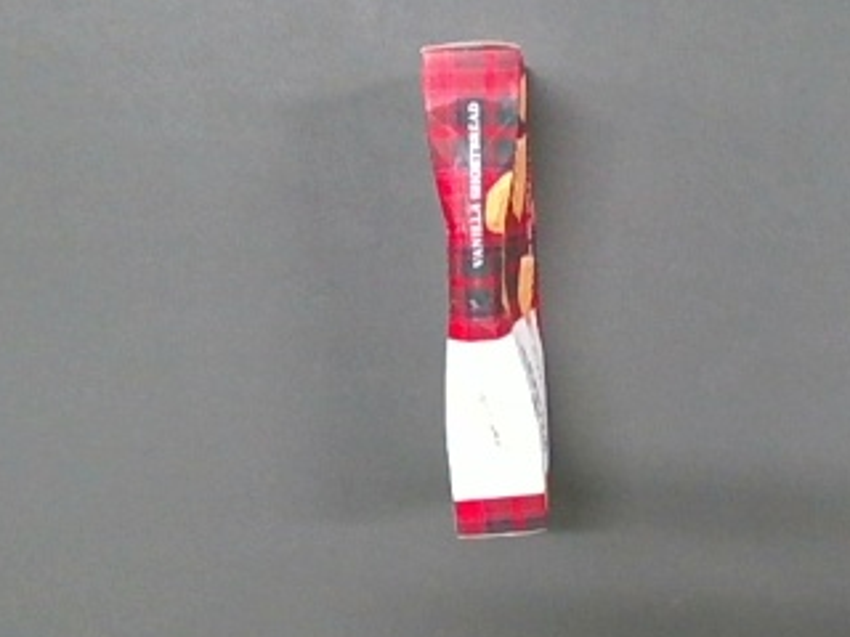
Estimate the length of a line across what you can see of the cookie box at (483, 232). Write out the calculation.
True size ≈ 22.0 cm
Edge pixels: (471, 42), (503, 535)
Apparent size = √((503 - 471)² + (535 - 42)²) = 494 px
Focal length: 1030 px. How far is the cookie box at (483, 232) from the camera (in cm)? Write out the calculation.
Depth = focal length × true size / apparent size = 1030 × 22.0 / 494 = 45.9 cm
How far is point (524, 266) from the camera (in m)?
0.485
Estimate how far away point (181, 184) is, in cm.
53.2
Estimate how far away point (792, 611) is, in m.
0.577
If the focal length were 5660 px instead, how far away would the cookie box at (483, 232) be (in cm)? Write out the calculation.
Depth = focal length × true size / apparent size = 5660 × 22.0 / 494 = 252.1 cm
